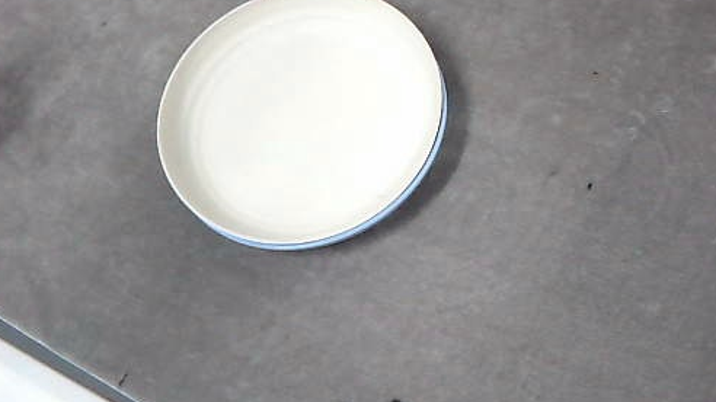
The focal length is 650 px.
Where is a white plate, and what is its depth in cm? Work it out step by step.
Pixel: (300, 123)
Edges: (171, 183), (431, 53)
Apparent span = sqrt((431 - 171)**2 + (183 - 53)**2) = 291 px
Actual span ~ 20.1 cm
Distance = focal length * actual span / apparent span = 650 * 20.1 / 291 = 44.9 cm
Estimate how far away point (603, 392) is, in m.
0.37
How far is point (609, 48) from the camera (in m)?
0.46
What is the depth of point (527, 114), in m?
0.45
